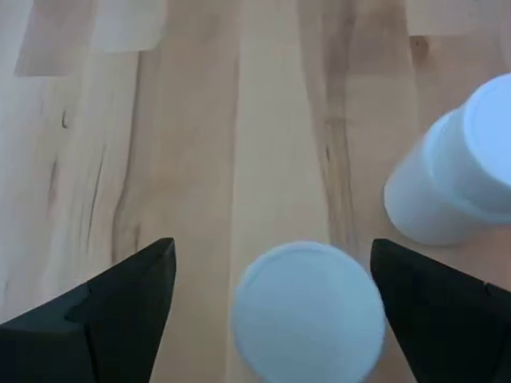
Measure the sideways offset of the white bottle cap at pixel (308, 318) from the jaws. Right 0.5 centimetres
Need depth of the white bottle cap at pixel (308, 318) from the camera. Roughly 8.1 centimetres
